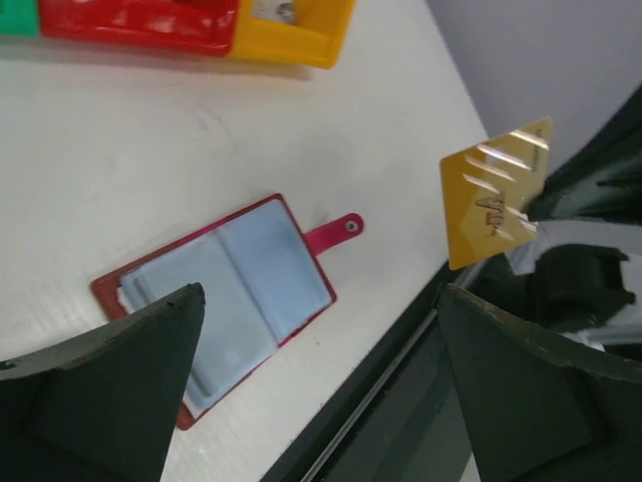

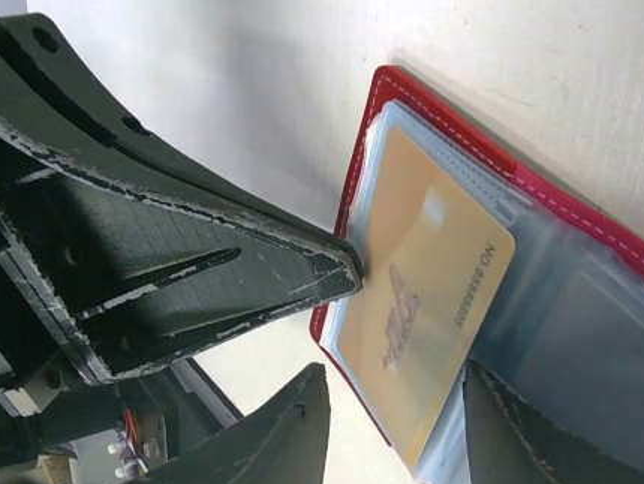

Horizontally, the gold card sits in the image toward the right.
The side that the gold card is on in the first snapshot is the right.
